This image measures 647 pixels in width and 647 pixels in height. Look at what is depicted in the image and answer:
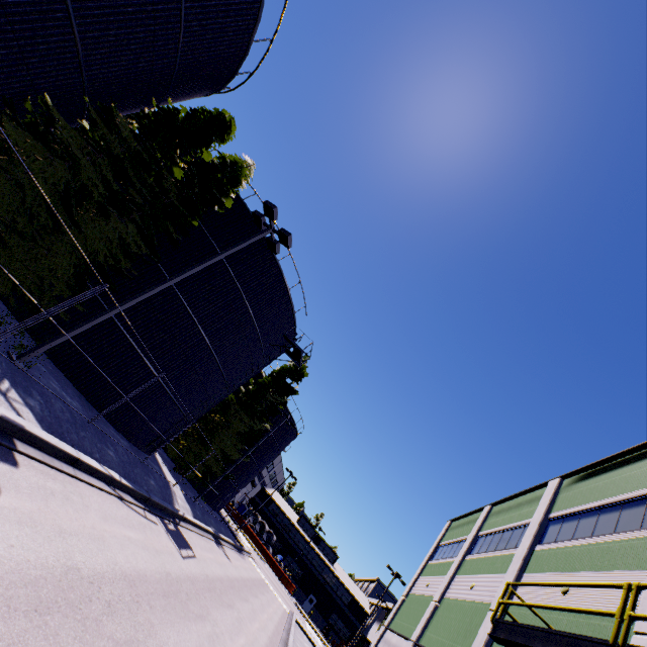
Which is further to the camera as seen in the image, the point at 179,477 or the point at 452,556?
the point at 179,477

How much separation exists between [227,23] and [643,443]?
22.2m

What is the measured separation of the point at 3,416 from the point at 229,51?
45.2ft

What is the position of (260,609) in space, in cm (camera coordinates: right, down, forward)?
(-371, 1676, 1898)

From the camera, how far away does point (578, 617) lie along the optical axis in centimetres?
1030

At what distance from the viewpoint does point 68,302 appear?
9.19m

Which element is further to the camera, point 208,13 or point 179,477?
point 179,477

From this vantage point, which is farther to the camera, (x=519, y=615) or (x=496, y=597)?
(x=496, y=597)

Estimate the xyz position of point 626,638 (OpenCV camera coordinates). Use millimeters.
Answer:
(4343, 4517, 4641)

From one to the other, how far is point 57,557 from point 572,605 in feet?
49.1

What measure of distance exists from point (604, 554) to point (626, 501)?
2.32 m

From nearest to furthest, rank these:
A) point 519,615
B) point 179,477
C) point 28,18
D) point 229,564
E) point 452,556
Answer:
1. point 28,18
2. point 519,615
3. point 229,564
4. point 452,556
5. point 179,477

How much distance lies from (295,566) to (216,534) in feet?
169

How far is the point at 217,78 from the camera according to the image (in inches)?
537

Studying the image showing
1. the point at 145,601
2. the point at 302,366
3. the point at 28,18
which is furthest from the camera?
the point at 302,366

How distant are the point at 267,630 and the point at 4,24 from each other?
24745 millimetres

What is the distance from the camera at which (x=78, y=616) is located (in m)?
4.71

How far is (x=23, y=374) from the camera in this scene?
958 centimetres

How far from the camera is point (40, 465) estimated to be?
272 inches

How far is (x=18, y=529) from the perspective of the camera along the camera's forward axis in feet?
16.0

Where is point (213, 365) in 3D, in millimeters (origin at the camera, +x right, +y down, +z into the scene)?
(-6591, 2521, 19438)

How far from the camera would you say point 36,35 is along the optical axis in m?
8.08

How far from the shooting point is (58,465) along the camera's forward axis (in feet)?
24.5
